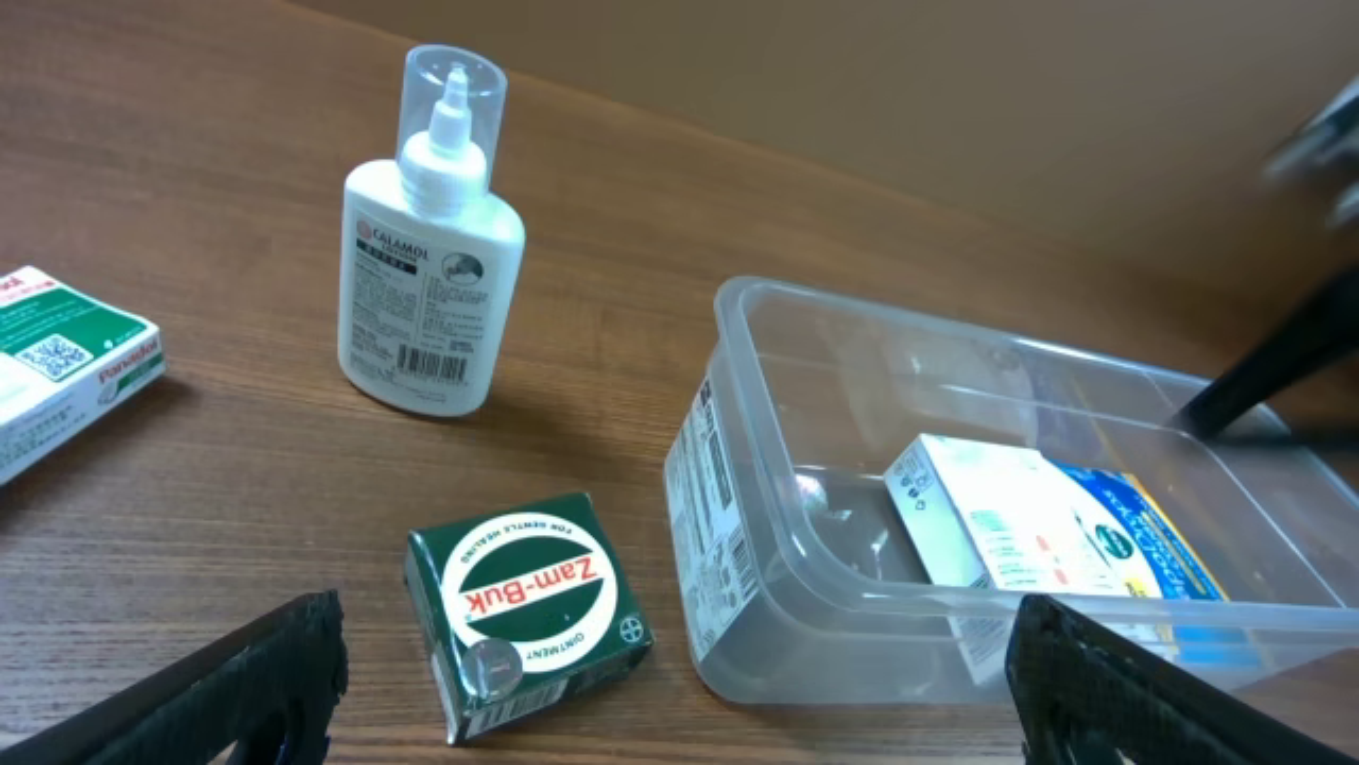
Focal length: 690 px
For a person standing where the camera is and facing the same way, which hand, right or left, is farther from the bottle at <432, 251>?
Right

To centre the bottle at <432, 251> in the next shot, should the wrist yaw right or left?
Left

